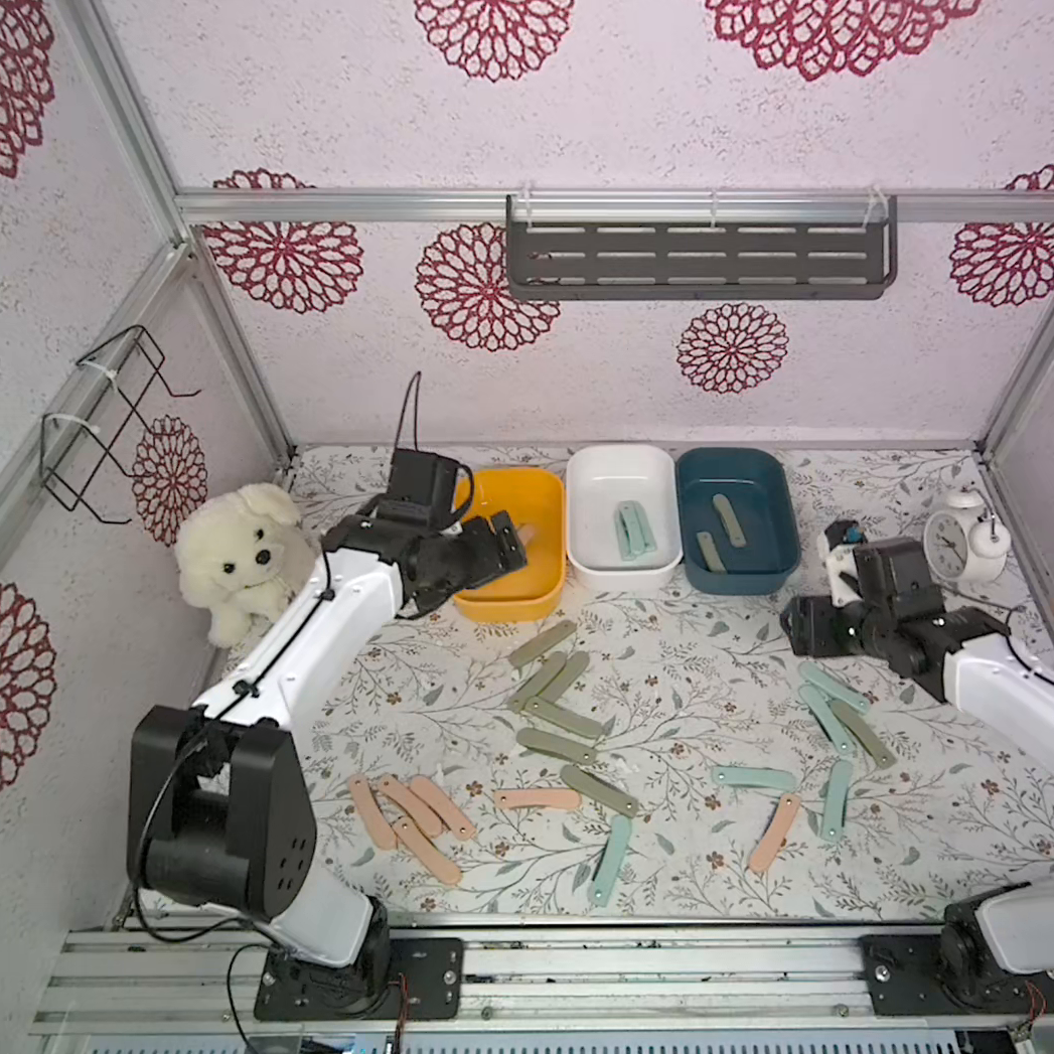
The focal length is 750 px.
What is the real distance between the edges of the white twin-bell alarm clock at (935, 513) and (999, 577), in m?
0.116
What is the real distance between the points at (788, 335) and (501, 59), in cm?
54.4
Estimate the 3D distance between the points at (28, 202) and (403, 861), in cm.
77.0
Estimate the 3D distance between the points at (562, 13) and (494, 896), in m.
0.949
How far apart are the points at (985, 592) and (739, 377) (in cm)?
48.0
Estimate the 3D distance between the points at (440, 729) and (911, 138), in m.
0.920
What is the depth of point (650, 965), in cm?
77.5
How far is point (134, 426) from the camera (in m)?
0.827
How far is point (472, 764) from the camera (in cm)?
90.3
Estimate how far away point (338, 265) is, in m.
1.022
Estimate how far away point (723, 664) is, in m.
0.985
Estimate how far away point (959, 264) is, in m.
1.038
